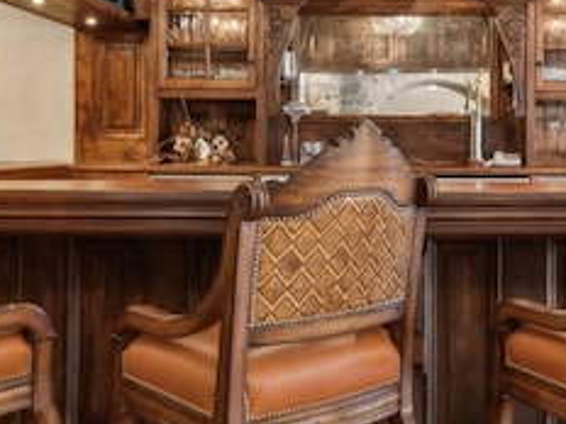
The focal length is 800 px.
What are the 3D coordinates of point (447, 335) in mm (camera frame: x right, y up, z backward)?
(509, -378, -2421)

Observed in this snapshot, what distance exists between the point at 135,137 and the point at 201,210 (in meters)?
4.29

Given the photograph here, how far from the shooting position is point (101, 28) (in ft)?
20.7

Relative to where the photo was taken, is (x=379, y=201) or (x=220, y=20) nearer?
(x=379, y=201)

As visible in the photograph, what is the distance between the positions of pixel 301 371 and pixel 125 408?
1.47 feet

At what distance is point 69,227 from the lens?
223 cm

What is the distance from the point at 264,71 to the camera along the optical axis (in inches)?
233

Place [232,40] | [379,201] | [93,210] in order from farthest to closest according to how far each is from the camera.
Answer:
[232,40], [93,210], [379,201]

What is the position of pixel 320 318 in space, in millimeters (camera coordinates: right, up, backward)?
(78, -201, -1547)

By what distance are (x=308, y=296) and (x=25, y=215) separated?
39.6 inches

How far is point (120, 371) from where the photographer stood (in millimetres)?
1831

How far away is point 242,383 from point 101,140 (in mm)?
5136

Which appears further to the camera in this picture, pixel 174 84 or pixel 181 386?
pixel 174 84

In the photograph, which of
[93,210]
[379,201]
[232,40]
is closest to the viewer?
[379,201]

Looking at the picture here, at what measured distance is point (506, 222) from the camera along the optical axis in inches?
79.4

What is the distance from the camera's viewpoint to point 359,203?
4.94 feet

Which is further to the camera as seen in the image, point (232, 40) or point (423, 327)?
point (232, 40)

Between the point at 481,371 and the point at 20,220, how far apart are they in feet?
4.47

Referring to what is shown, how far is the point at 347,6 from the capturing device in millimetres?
6077

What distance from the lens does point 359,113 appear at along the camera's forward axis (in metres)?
6.15

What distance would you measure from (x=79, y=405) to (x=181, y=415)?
1065 mm

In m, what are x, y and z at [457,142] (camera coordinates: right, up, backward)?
(1.35, 0.54, -6.02)

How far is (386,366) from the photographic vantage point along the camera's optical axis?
1.69 metres
